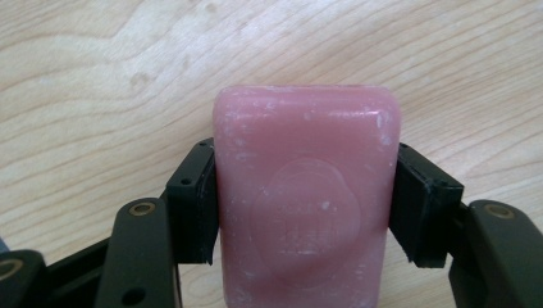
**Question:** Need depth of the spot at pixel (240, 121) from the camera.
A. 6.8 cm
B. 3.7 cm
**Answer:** A

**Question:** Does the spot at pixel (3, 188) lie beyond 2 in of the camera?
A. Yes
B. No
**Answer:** A

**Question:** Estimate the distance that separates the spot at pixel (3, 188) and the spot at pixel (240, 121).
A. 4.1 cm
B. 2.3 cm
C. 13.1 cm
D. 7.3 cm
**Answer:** C

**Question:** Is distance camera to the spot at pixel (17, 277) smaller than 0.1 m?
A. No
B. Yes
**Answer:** B

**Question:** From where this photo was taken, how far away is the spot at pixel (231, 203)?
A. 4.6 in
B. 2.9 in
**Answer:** B

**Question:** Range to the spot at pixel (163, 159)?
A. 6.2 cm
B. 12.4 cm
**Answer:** B

